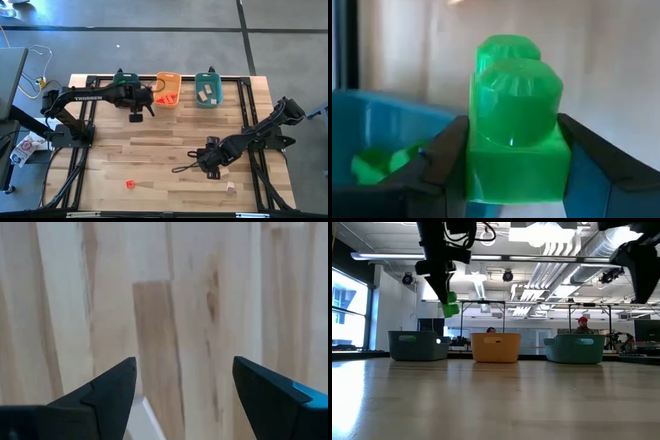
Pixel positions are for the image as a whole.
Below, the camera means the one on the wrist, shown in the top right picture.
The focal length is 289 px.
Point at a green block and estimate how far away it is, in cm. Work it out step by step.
Location: (515, 136)
Edge pixels: (469, 119), (557, 119)
Size in the image = 557 − 469 = 88 px
Real size ≈ 2.8 cm
Distance = focal length × real size ÷ size in the image = 289 × 2.8 ÷ 88 = 9.2 cm
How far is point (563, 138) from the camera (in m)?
0.089
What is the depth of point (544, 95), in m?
0.082
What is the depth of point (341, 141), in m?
0.318
